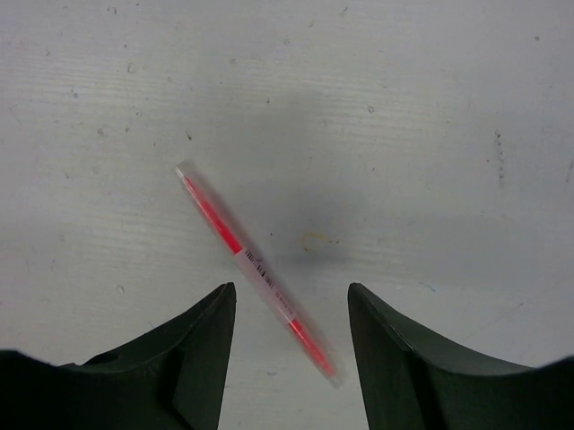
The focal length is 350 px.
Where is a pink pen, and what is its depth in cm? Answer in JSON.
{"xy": [249, 263], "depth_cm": 19.0}
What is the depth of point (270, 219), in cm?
18.5
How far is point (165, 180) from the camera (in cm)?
17.9
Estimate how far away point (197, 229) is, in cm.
18.6
